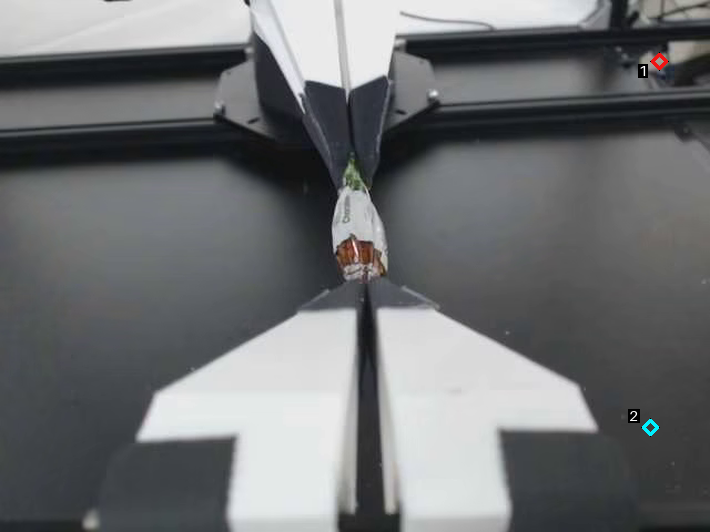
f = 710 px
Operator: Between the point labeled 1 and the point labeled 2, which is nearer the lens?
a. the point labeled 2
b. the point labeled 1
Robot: a
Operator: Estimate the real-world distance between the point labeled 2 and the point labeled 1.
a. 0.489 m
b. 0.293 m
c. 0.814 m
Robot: a
